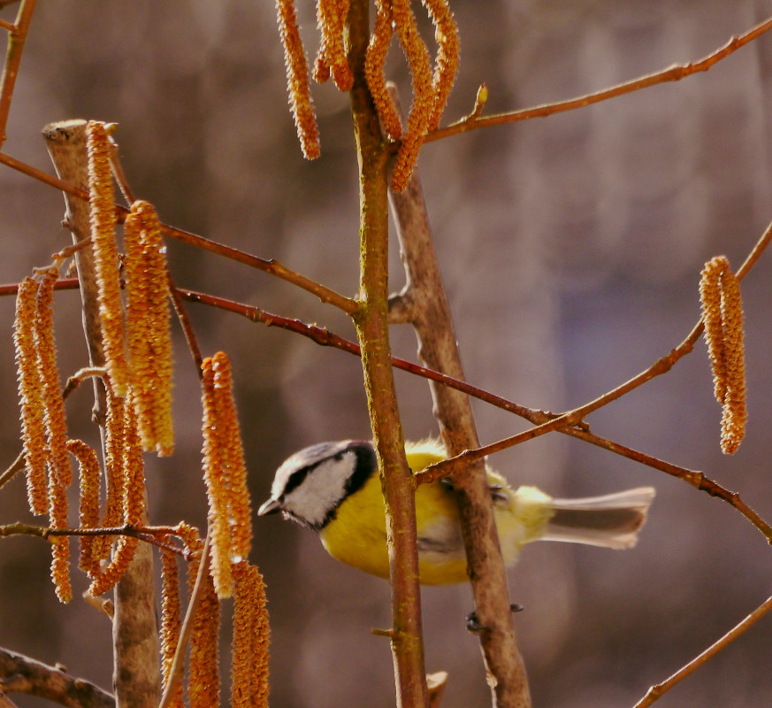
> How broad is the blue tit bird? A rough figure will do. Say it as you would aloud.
forty millimetres
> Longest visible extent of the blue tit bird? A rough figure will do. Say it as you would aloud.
one hundred six millimetres
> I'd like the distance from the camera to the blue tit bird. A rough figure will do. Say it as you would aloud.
three hundred fifty-six millimetres
